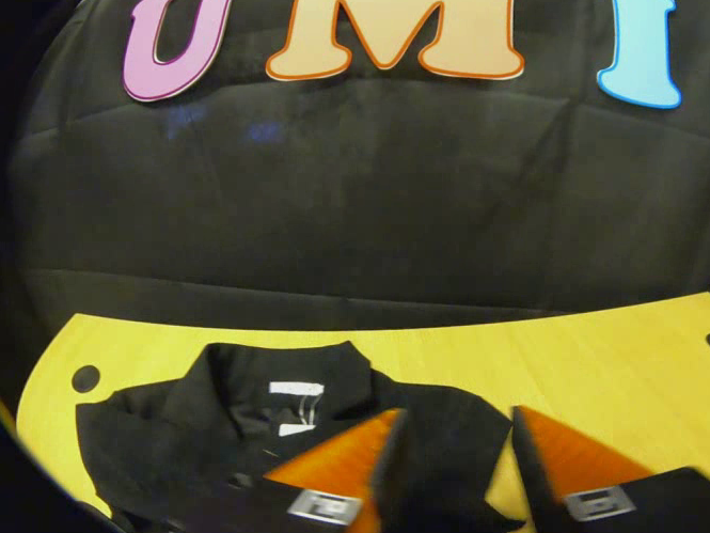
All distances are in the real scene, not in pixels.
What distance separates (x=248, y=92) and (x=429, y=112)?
24.1 centimetres

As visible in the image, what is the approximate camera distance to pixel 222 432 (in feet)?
0.791

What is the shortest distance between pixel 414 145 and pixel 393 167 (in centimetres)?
4.0

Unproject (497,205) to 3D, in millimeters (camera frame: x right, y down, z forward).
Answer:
(188, -94, 418)

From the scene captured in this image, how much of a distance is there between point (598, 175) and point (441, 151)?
221mm

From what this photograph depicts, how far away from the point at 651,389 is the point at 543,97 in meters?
0.415

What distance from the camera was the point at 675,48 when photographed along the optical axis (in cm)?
21.6

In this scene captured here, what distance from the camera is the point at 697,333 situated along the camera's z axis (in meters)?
0.262

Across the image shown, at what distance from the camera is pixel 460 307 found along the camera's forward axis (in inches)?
20.05

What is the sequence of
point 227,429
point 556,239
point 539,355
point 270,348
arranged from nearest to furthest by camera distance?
point 227,429, point 539,355, point 270,348, point 556,239

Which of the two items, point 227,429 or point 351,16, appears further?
point 351,16

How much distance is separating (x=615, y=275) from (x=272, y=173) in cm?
54.2

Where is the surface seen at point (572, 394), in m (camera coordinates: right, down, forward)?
(0.193, 0.143, 0.247)

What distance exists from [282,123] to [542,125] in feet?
1.094

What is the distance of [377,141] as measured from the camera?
1.278 feet

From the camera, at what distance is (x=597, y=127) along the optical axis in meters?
0.318

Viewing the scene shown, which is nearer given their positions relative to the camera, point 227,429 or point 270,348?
point 227,429

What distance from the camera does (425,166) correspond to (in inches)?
15.95

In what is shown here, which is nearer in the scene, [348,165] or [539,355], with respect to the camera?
[539,355]

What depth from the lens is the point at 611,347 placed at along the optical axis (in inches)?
11.26

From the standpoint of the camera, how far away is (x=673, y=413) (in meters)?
0.183

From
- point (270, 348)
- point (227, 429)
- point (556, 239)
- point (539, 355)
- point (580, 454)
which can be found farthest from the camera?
point (556, 239)

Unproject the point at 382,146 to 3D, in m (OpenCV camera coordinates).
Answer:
(0.027, -0.166, 0.392)
